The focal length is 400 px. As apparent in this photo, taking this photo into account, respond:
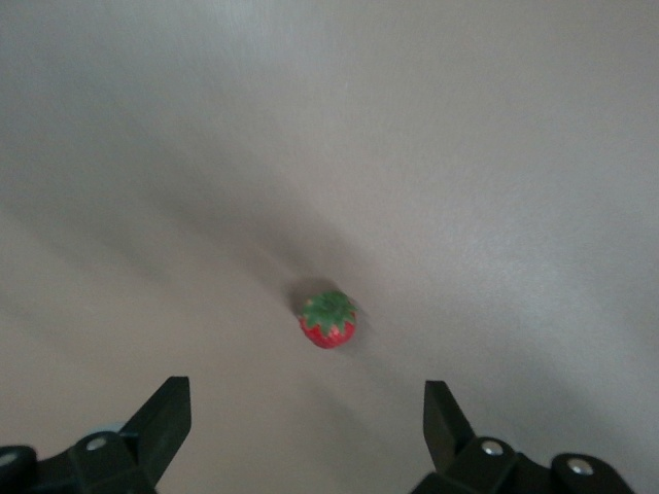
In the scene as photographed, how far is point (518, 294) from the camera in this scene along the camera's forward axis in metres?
0.23

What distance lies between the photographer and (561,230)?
0.729 ft

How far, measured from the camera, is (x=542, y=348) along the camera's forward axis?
0.778ft

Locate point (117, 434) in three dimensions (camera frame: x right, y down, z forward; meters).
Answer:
(-0.061, 0.052, 0.112)

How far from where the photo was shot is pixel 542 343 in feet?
0.78

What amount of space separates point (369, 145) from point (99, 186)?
15.6cm

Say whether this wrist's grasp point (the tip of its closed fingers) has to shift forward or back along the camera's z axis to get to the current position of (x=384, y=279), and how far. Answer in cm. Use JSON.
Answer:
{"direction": "forward", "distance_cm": 6.8}

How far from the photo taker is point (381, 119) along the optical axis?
21.4 cm

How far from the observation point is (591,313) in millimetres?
231

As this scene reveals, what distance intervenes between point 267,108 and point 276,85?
0.01 meters

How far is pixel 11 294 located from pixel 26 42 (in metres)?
0.15

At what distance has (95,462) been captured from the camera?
0.10m

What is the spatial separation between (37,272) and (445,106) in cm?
25.7

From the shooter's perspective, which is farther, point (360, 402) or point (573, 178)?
point (360, 402)

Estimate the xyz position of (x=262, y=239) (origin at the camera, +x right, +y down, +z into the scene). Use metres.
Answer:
(-0.041, -0.007, 0.230)

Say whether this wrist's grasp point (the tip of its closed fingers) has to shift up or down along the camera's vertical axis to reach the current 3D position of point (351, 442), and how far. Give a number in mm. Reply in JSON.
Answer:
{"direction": "down", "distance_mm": 60}

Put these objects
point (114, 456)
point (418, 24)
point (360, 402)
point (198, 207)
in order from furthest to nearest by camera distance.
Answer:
1. point (360, 402)
2. point (198, 207)
3. point (418, 24)
4. point (114, 456)

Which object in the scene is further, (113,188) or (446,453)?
(113,188)

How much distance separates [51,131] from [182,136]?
75 millimetres

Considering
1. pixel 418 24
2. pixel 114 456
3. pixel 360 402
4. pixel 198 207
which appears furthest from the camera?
pixel 360 402

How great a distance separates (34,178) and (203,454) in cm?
19.9

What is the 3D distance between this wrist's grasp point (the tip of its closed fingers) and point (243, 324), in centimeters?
9.0

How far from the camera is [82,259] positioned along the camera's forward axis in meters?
0.24

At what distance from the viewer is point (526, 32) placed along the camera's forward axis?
203 mm

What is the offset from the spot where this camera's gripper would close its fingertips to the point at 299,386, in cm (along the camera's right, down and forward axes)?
(-1.1, 2.2, 8.3)

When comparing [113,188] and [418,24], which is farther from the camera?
[113,188]

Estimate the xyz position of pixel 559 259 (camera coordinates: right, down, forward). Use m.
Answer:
(0.129, 0.005, 0.226)
